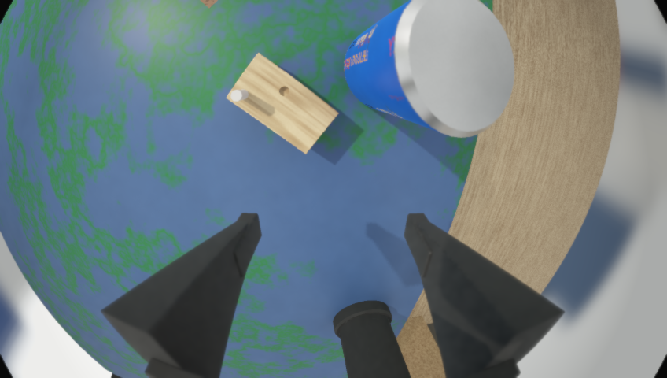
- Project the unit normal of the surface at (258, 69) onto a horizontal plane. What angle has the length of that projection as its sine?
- approximately 0°
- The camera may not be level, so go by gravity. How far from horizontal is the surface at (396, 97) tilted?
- approximately 90°
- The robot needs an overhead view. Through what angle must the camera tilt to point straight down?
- approximately 27°
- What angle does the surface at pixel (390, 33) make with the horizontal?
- approximately 90°
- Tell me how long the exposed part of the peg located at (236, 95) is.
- approximately 2cm
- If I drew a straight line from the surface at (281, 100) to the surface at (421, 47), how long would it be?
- approximately 10cm
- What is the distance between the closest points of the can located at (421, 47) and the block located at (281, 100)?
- approximately 2cm
